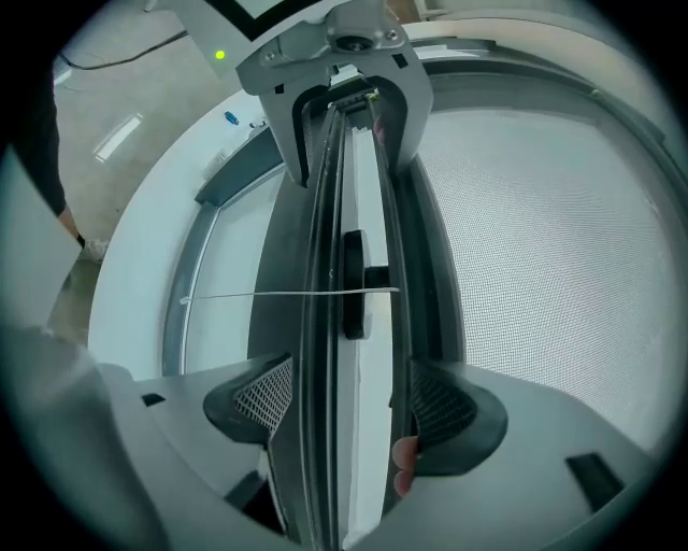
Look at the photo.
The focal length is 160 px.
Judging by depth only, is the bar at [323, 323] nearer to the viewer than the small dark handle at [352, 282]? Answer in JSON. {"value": true}
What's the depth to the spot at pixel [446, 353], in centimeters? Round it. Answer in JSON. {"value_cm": 7}
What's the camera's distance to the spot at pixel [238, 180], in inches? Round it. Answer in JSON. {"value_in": 19}
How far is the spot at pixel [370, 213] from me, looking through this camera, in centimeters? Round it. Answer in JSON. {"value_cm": 23}
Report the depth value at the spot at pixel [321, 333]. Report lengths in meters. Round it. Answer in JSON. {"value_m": 0.13}
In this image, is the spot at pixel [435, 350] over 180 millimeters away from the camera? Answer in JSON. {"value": false}
